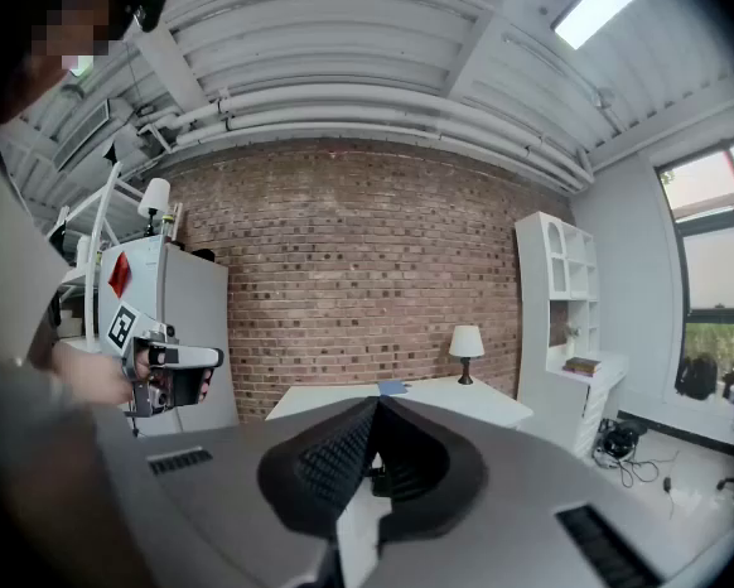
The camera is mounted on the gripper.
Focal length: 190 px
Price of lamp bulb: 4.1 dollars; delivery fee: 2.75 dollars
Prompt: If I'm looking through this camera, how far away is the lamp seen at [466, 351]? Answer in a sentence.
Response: Measured from the camera, the lamp seen at [466, 351] is 0.993 meters away.

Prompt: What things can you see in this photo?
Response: There are table lamps, a white desk, a white shelf unit, a tall cabinet, a brick wall, a window, ceiling pipes and a person's arm with a gripper device.

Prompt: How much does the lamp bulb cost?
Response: The lamp bulb costs 4.1 dollars.

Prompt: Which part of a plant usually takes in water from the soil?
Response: The roots usually take in water from the soil.

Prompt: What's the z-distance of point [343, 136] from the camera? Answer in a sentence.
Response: Along the camera's viewing axis, point [343, 136] is 1.263 meters out.

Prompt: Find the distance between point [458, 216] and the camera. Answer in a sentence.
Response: The estimated depth of point [458, 216] from the camera is 1.306 meters.

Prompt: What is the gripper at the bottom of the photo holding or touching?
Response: Nothing that can be clearly seen.

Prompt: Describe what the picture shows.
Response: A wide-angle view of a room with a brick wall, white furniture and lamps, seen past a dark gripper, with a person at the left holding a device with a black and white marker on it.

